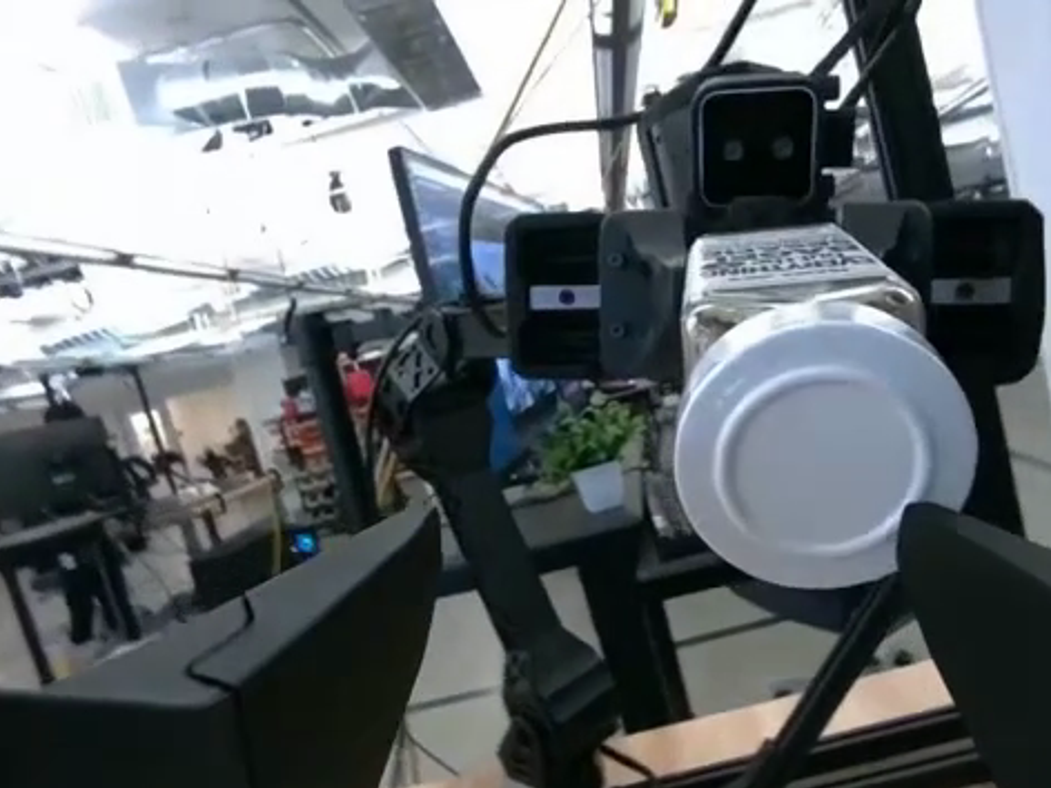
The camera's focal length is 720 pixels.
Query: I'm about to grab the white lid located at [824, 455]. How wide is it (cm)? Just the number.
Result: 4.3
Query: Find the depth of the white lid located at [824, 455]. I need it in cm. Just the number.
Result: 10.3
